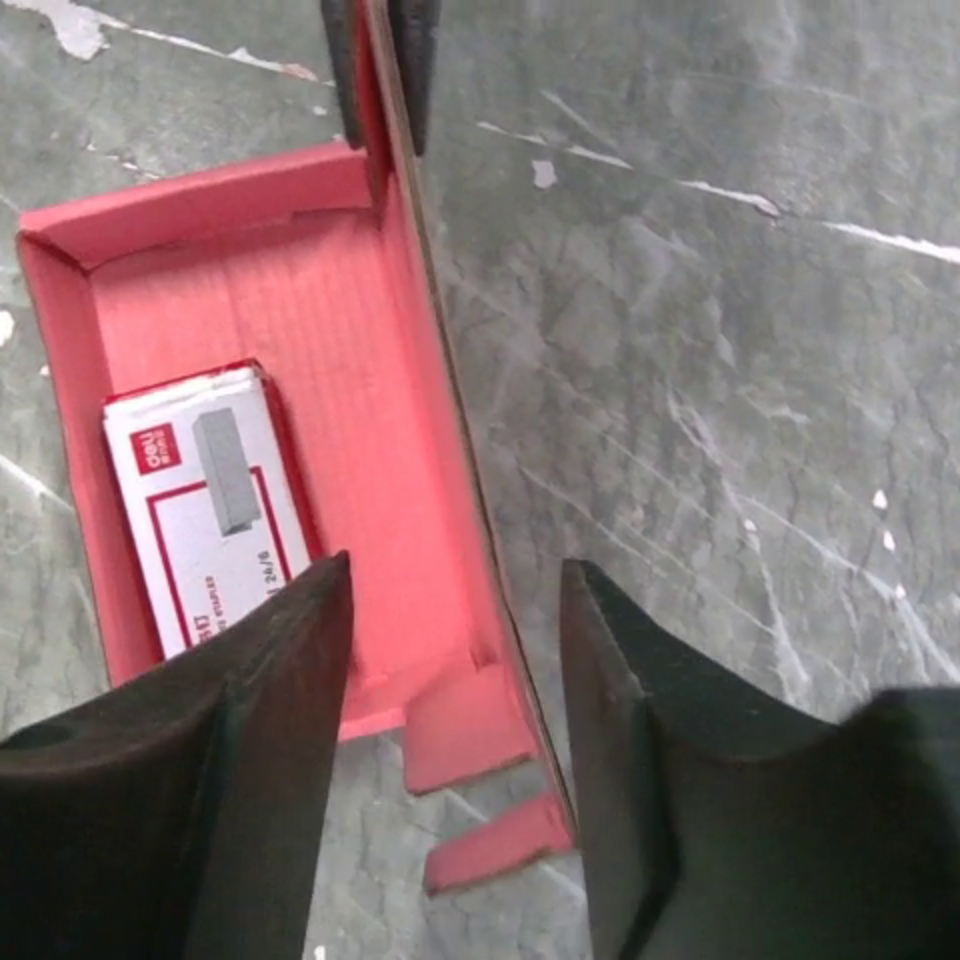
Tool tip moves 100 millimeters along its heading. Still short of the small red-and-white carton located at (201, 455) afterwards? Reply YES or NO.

NO.

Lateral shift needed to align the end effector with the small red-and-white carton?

Left: 60 millimeters.

